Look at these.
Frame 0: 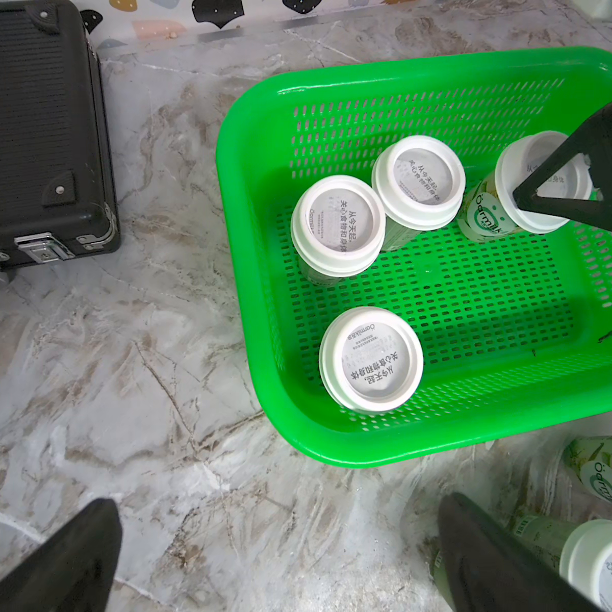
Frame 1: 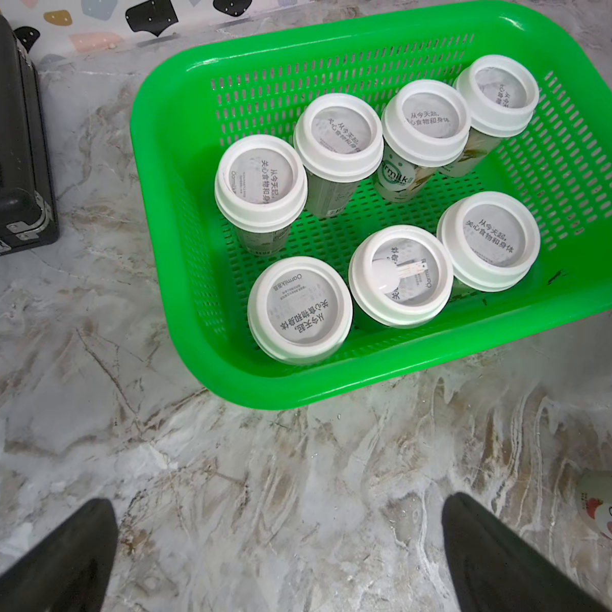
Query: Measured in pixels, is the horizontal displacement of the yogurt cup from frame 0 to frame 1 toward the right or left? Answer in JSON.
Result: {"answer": "left"}
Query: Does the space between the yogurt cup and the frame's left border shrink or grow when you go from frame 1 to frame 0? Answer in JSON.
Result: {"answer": "grow"}
